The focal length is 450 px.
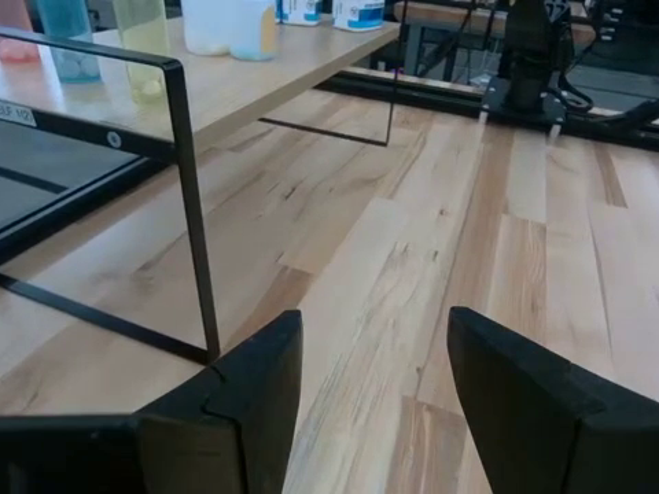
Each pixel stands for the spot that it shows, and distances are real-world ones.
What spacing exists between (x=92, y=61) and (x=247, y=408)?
0.863 feet

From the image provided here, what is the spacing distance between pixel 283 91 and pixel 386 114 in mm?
442

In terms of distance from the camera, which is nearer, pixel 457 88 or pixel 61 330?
pixel 61 330

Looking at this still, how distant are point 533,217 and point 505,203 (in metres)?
0.034

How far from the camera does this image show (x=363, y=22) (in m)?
0.444

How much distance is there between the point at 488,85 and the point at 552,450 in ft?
2.493

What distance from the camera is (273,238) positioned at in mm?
400

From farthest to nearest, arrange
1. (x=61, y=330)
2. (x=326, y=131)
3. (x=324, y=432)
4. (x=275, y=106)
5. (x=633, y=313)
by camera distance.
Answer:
(x=326, y=131) → (x=633, y=313) → (x=61, y=330) → (x=275, y=106) → (x=324, y=432)

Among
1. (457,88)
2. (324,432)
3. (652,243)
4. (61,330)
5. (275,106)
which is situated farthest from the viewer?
(457,88)

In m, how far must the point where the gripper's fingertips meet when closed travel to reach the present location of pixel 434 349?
0.207

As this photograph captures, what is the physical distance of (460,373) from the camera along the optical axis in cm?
9.6

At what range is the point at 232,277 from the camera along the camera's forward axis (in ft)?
1.152

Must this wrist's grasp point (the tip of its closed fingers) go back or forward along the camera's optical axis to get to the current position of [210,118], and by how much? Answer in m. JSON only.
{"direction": "forward", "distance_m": 0.113}

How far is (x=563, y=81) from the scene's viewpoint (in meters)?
0.661

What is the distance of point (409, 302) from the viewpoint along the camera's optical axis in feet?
1.115

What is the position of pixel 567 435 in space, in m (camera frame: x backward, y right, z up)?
(-0.060, 0.033, -0.026)

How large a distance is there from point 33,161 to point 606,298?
2.367 metres

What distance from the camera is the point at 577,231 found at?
43.9 cm

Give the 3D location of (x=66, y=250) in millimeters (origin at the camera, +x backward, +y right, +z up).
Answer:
(-368, -218, -3)

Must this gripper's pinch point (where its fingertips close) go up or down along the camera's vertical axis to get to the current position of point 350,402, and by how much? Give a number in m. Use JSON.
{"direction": "down", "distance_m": 0.073}

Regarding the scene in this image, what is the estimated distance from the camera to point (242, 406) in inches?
2.42

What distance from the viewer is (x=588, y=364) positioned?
11.72 inches

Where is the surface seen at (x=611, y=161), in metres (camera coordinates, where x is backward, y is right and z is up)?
(-0.597, 0.384, 0.117)

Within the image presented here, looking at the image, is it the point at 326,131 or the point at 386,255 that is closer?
the point at 386,255

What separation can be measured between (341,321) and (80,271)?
0.683 feet

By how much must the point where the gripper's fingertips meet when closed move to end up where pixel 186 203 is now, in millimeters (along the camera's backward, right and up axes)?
(-102, -79, 41)

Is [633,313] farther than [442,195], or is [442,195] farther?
[442,195]
